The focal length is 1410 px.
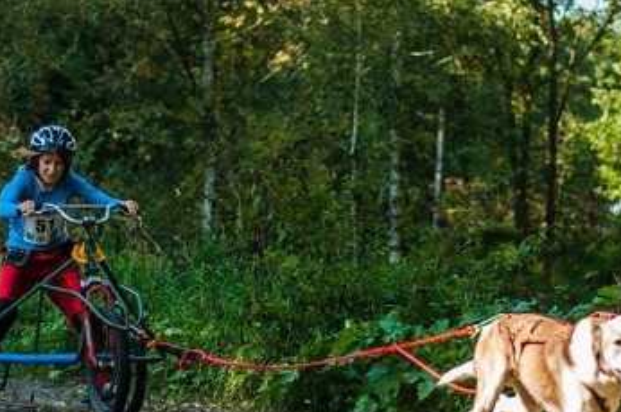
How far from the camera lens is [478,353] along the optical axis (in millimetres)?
7590

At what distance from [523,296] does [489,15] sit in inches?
741

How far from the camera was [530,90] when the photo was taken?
3424 cm

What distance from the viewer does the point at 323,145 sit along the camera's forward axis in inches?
921

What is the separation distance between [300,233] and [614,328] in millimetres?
7217

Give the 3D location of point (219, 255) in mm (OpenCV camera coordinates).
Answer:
(-932, 509, 14526)

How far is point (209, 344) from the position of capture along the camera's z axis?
13.1 metres

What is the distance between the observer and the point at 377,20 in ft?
108

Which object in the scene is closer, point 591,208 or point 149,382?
point 149,382

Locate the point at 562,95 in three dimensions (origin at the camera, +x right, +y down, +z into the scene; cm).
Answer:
(614, -269, 3417)

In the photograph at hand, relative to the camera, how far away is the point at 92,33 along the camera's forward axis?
121ft

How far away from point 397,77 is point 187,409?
23331mm

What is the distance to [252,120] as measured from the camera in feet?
110

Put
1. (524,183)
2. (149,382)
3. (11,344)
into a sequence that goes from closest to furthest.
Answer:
(149,382) < (11,344) < (524,183)

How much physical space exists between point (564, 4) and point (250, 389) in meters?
21.7

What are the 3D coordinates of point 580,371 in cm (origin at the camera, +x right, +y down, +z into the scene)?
(129, 79, 667)

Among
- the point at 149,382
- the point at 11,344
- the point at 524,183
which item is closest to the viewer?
the point at 149,382

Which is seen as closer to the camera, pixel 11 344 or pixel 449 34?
pixel 11 344

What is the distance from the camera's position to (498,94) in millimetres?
35643

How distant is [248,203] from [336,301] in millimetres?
2117

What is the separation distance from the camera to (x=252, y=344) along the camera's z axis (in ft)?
40.9

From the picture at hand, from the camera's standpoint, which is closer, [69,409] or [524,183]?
[69,409]

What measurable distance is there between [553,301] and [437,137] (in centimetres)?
2567
